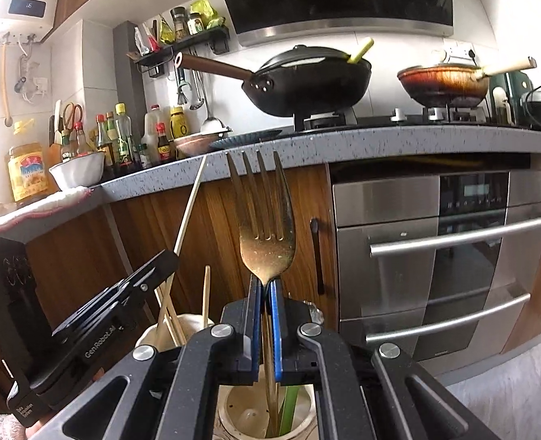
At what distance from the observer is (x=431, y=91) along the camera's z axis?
20.00 inches

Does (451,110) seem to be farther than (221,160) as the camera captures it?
Yes

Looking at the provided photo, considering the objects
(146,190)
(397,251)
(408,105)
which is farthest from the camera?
(408,105)

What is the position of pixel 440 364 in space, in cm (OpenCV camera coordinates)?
(49.5, 41.2, 50.0)

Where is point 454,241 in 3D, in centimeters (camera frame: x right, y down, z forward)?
(31.8, 3.5, 34.4)

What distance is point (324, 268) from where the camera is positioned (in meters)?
0.44

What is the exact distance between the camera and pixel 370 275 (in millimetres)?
436

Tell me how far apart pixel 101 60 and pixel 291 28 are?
79.6 cm

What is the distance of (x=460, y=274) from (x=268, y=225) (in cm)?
49.5

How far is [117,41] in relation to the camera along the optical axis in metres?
0.76

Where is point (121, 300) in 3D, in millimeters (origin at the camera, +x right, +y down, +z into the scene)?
(-93, 51, 131)

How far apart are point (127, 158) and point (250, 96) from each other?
0.45 meters

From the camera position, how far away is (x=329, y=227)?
419mm

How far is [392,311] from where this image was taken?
1.508 feet

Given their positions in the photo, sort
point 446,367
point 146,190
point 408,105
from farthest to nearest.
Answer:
point 408,105 > point 446,367 > point 146,190

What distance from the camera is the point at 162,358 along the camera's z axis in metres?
0.07

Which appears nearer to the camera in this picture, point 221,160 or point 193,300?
point 221,160

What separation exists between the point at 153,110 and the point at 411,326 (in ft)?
3.73

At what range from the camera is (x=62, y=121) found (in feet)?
2.03

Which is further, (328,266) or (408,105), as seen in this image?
(408,105)

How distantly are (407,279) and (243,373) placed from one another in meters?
0.46

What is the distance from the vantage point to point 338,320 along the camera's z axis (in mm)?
481

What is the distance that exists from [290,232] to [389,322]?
1.518 ft
